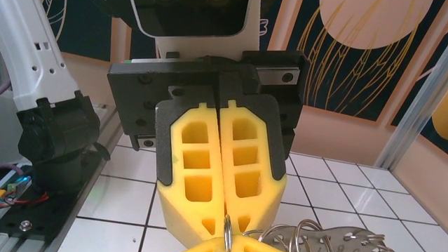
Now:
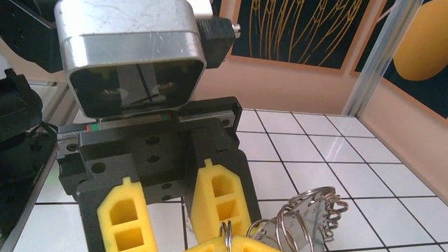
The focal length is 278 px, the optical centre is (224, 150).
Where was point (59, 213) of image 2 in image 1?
[95, 228]
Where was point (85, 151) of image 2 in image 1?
moved
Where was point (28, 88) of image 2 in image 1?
[91, 108]
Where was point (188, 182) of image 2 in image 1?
moved
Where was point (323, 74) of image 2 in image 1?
[358, 125]
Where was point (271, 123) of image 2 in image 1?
[303, 167]
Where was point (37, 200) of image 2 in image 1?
[78, 213]
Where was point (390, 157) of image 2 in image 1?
[426, 217]
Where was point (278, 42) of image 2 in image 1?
[317, 90]
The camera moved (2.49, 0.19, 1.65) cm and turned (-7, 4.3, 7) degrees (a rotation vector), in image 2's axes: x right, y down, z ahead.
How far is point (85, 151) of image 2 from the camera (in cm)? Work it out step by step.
Match in image 1: it moved, so can't triangulate
Estimated depth ≈ 12.7 cm
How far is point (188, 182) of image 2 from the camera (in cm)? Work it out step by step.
Match in image 1: it moved, so can't triangulate
Estimated depth ≈ 16.4 cm
